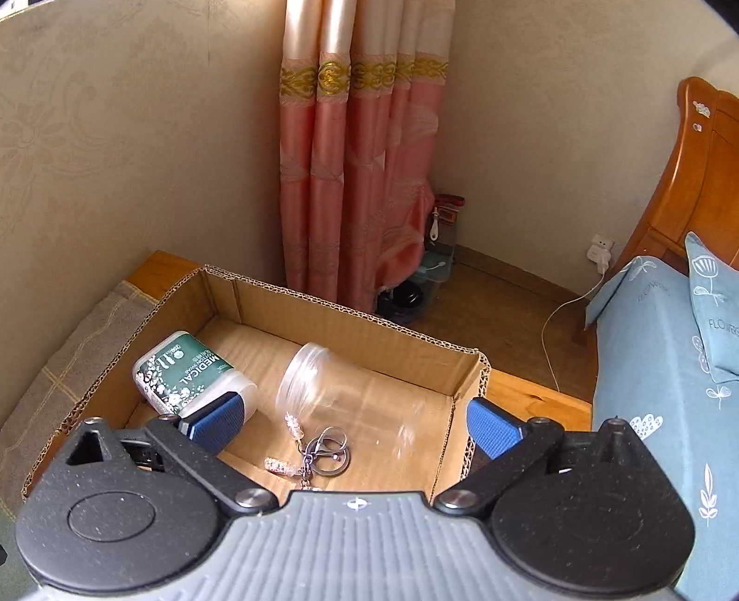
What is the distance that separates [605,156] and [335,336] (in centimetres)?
108.1

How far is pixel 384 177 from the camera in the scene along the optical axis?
71.6 cm

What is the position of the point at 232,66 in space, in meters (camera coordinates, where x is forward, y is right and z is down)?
(0.389, -0.194, -0.342)

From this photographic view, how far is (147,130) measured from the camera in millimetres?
316

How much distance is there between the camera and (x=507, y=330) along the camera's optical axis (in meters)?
1.11

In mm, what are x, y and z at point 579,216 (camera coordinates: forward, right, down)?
(1012, 721, -297)

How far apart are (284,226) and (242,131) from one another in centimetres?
20.8

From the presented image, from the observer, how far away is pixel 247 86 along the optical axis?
0.44 m

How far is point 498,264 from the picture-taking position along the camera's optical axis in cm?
126.0

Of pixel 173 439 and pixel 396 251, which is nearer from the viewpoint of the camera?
pixel 173 439

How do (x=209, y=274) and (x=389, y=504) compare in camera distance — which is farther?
(x=209, y=274)

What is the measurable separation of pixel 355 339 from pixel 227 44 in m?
0.44

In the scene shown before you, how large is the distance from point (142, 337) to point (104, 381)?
0.157ft

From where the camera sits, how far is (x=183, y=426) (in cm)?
9.0

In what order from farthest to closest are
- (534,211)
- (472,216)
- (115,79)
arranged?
1. (472,216)
2. (534,211)
3. (115,79)

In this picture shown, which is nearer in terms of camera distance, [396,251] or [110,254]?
[110,254]

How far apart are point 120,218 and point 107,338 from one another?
148 mm

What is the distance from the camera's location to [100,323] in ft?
0.98

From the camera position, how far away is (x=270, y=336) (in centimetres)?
30.6

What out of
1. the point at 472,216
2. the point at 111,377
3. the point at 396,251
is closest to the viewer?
the point at 111,377

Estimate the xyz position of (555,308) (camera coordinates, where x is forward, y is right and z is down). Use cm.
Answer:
(121.2, 72.6, 2.5)

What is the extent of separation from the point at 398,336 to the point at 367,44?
458mm

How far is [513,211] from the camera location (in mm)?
1115
